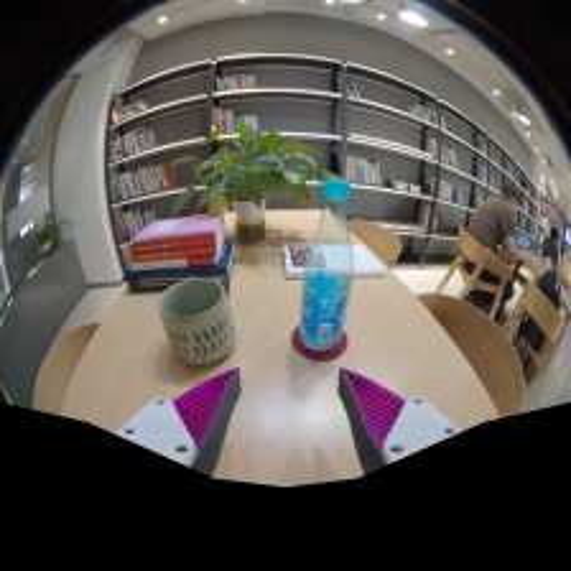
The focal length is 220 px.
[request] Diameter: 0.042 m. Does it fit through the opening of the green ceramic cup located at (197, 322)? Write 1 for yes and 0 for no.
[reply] 1
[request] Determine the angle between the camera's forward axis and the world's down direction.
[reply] ~58°
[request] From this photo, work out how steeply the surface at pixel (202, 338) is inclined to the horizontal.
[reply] ~89°
